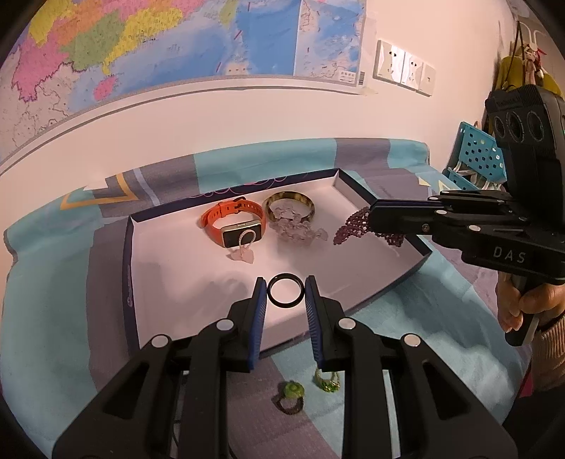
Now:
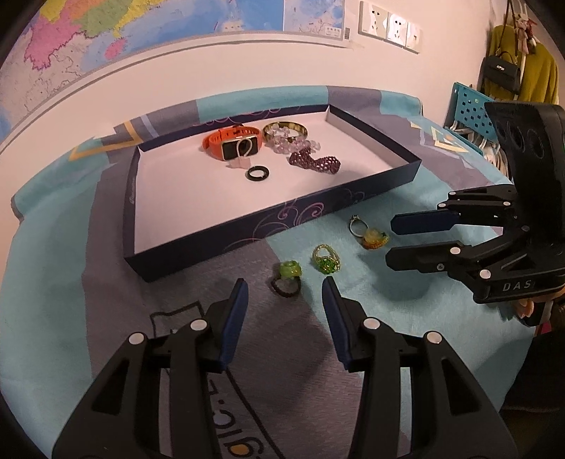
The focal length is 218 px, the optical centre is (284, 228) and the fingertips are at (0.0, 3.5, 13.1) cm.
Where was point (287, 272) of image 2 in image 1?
[290, 393]
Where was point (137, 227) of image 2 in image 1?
[139, 329]
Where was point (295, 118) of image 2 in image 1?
[301, 186]
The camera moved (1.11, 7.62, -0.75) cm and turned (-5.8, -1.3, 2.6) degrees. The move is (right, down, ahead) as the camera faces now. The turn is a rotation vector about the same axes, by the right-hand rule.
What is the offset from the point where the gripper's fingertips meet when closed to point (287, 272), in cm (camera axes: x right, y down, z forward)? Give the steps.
In image 1: (290, 393)
Lens distortion: too large to triangulate
Depth ≈ 14.0 cm
Right of the camera = (x - centre x) × depth / focal length = (287 - 284) × 14.0 / 218 = 0.2 cm
Down from the camera = (y - centre y) × depth / focal length = (272 - 228) × 14.0 / 218 = 2.8 cm
Offset = (right, down, depth) - fingertips = (0.2, 2.8, 14.0) - (0.0, 3.5, 13.1) = (0.2, -0.7, 0.9) cm
Between the fingers? maybe
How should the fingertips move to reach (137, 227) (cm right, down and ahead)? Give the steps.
In image 1: (139, 329)
Lens distortion: too large to triangulate
Depth ≈ 15.5 cm
Right of the camera ≈ -12.6 cm
Down from the camera ≈ -0.1 cm
Offset = (right, down, depth) - fingertips = (-12.6, -0.1, 15.5) - (0.0, 3.5, 13.1) = (-12.6, -3.6, 2.4) cm
Between the fingers? no
